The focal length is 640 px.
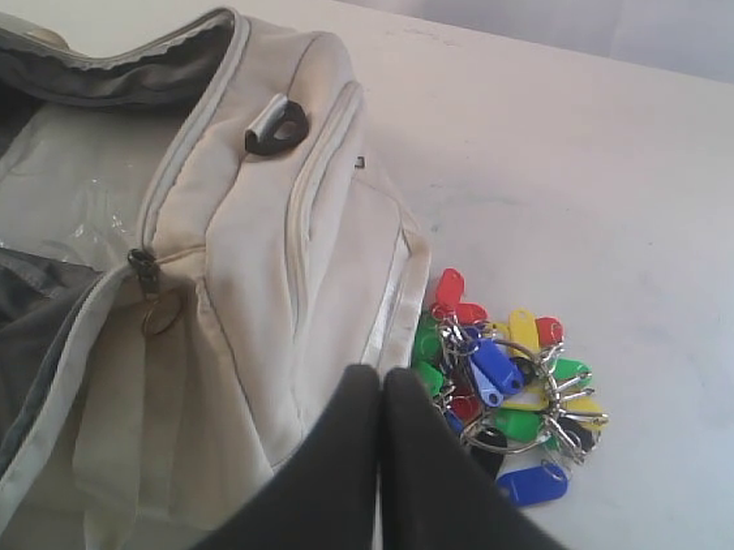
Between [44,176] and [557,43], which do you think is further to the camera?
[557,43]

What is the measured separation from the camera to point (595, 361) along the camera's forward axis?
0.489 m

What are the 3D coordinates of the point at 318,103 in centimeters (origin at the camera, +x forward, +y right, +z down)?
(39.6, -3.0, -10.7)

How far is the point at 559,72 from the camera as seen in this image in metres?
0.694

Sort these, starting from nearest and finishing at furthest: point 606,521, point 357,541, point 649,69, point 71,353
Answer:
point 357,541 → point 71,353 → point 606,521 → point 649,69

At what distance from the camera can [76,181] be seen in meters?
0.542

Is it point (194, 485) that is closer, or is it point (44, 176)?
point (194, 485)

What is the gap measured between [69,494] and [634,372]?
15.34 inches

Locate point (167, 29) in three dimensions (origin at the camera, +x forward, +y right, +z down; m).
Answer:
(0.755, -0.235, -0.290)

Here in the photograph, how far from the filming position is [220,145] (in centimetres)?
37.1

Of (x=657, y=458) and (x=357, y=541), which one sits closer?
(x=357, y=541)

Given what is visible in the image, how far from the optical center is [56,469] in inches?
15.12

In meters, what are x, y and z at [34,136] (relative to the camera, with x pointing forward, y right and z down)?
(0.566, -0.289, -0.121)

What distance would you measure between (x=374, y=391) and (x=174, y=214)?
0.253m

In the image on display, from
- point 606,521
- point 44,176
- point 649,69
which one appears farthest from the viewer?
point 649,69

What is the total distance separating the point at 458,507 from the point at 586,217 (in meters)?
0.537

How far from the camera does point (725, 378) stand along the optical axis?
0.479 meters

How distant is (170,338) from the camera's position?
0.370m

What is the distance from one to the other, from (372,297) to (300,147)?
0.136 metres

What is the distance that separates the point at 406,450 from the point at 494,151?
1.861 feet

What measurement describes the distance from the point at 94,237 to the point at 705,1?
66.3 centimetres

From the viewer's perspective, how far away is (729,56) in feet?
2.354

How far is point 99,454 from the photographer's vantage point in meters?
0.376
